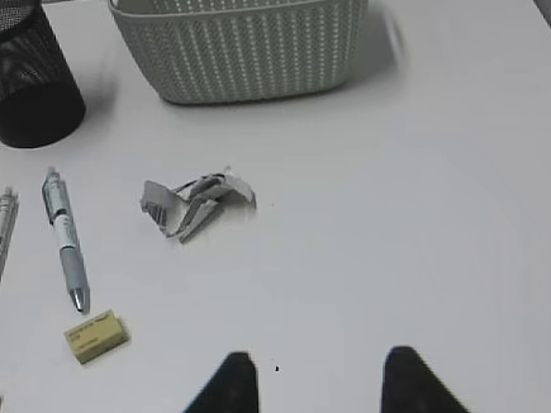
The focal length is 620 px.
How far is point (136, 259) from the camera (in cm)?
42.8
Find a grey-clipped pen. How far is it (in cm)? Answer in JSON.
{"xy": [55, 195], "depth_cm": 46.2}
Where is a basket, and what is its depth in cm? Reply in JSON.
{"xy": [204, 46], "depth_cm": 46.9}
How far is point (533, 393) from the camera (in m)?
0.357
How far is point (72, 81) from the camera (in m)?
0.508
